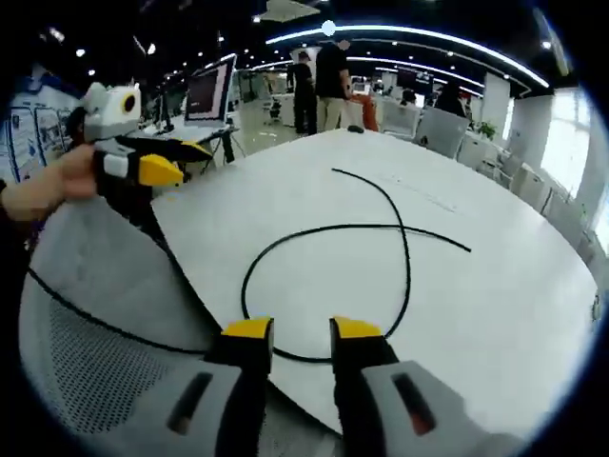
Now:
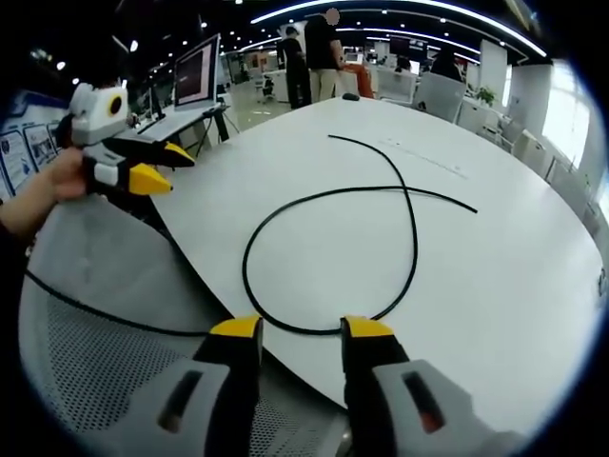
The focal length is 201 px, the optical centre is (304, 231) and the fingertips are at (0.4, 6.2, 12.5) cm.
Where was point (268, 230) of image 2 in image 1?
[268, 260]
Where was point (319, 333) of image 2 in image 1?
[314, 361]
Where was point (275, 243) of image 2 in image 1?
[274, 273]
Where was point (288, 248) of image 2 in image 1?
[287, 278]
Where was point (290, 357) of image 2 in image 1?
[286, 382]
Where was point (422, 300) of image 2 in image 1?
[414, 333]
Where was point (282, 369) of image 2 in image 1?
[277, 394]
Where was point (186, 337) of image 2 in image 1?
[182, 354]
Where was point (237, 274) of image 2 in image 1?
[236, 300]
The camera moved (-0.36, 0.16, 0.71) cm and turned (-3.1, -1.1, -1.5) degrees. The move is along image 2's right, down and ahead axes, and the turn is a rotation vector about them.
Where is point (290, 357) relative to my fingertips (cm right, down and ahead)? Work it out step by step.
Same point in image 1: (286, 382)
Lens distortion: too large to triangulate
Depth by eye: about 19.7 cm
Right of the camera: about -1.6 cm
Down from the camera: about 14.4 cm
Offset = (right, down, depth) - fingertips = (-1.6, 14.4, 19.7) - (0.4, 6.2, 12.5) = (-2.0, 8.2, 7.2) cm
Is that point where the fingertips would close? no
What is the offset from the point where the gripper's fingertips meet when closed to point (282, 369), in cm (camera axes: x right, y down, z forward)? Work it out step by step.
Same point in image 1: (277, 394)
Lens distortion: too large to triangulate
Depth by eye: about 19.4 cm
Right of the camera: about -2.7 cm
Down from the camera: about 16.3 cm
Offset = (right, down, depth) - fingertips = (-2.7, 16.3, 19.4) - (0.4, 6.2, 12.5) = (-3.1, 10.1, 6.9) cm
Is that point where the fingertips would close? no
